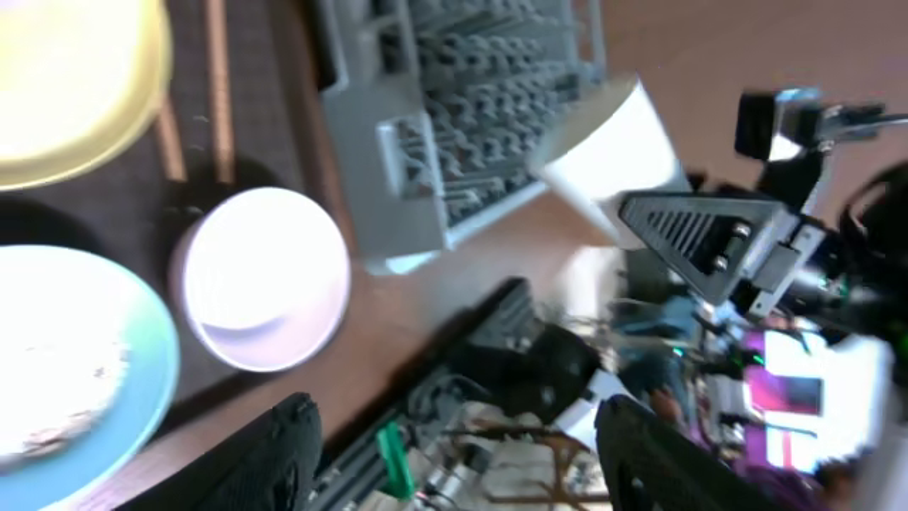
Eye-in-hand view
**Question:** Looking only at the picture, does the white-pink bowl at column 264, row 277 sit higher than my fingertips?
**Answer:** yes

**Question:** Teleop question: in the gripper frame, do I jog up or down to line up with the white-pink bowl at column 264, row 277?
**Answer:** down

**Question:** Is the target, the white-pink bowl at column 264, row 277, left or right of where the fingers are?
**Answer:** left

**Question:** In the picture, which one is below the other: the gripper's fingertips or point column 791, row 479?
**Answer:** point column 791, row 479

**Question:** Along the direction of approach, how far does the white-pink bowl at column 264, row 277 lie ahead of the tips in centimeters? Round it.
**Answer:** 23 cm

